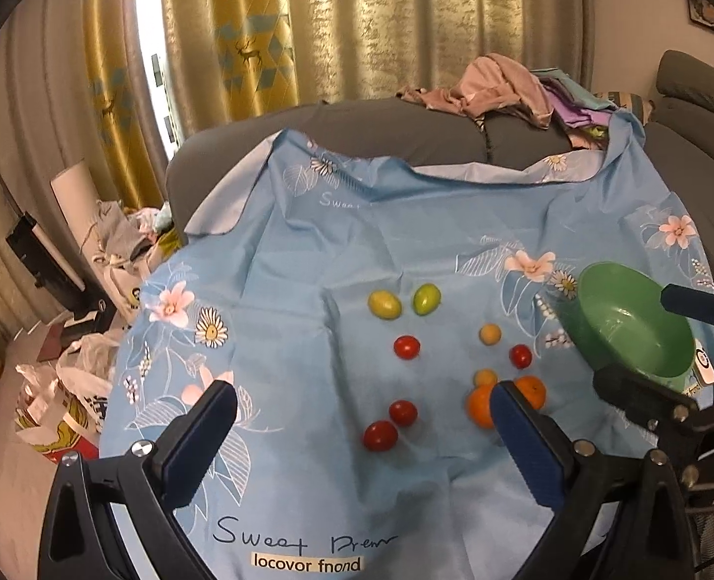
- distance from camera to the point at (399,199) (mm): 640
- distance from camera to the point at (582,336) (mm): 275
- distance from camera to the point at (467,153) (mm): 636
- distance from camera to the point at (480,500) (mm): 195
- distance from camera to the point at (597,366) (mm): 250
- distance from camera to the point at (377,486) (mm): 234
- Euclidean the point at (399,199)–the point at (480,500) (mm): 582
